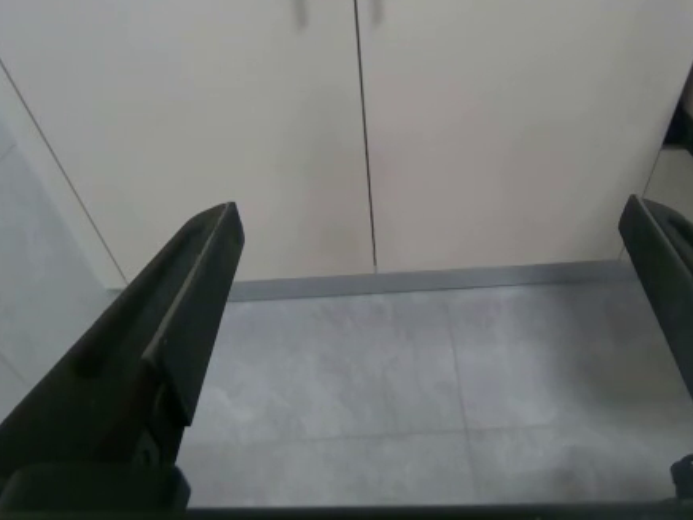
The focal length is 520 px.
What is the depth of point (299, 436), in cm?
82.7
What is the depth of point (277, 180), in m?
0.737
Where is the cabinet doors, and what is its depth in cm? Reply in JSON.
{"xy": [523, 91], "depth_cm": 66.1}
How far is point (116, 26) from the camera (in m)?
0.567
